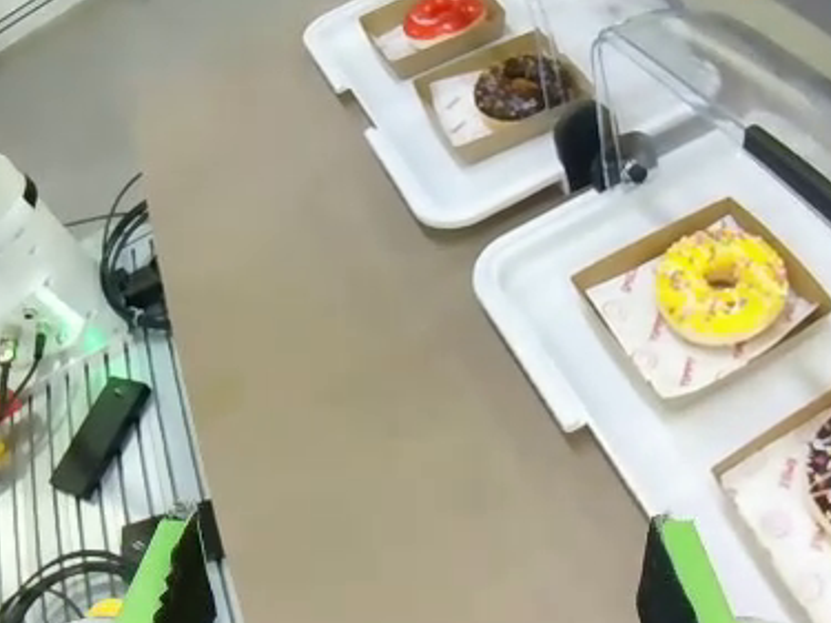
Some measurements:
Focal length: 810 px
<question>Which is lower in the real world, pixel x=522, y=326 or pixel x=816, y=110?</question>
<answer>It's pixel x=522, y=326.</answer>
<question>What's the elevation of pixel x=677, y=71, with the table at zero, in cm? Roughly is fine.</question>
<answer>It's 17 cm up.</answer>
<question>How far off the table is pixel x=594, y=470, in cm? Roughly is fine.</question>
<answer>Its height is 0 cm.</answer>
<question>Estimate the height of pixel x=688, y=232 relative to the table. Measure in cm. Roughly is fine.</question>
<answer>It's 2 cm up.</answer>
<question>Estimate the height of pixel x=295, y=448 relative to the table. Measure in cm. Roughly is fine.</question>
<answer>It's 0 cm up.</answer>
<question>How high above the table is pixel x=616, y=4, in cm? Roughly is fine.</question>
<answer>Its height is 14 cm.</answer>
